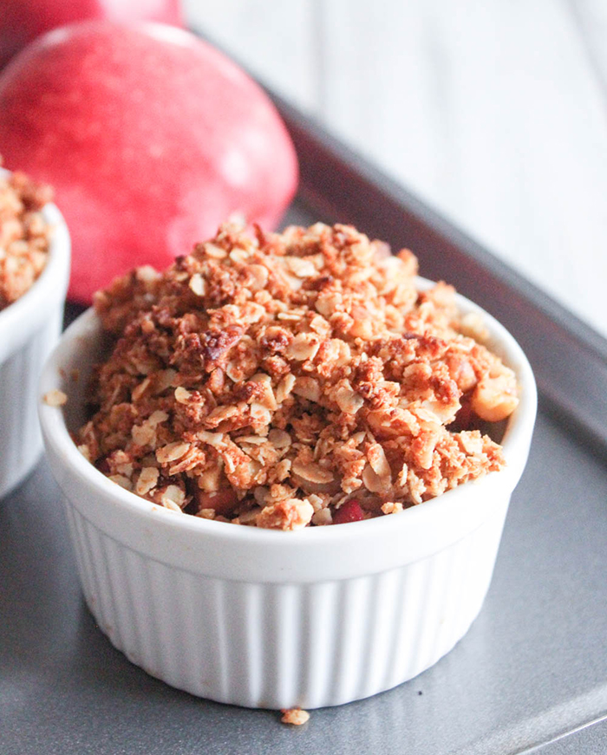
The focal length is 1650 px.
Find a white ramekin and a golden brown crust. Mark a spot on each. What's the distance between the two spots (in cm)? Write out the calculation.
White ramekin: at (279, 578), depth ≈ 29.6 cm
Golden brown crust: at (290, 383), depth ≈ 30.6 cm
Gap in the image plane ≈ 3.5 cm
Depth gap = 30.6 - 29.6 = 1.0 cm
Distance = √(gap in the image plane² + depth gap²) = √(3.5² + 1.0²) = 3.6 cm
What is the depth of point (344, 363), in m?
0.31
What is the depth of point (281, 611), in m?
0.30
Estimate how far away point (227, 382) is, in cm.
31.0
